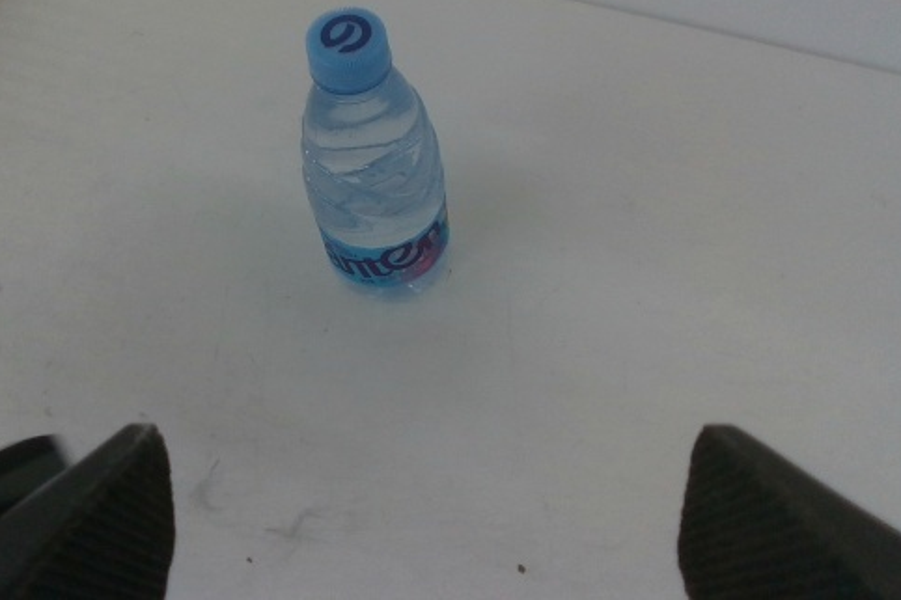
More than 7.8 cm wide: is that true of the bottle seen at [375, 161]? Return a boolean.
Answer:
False
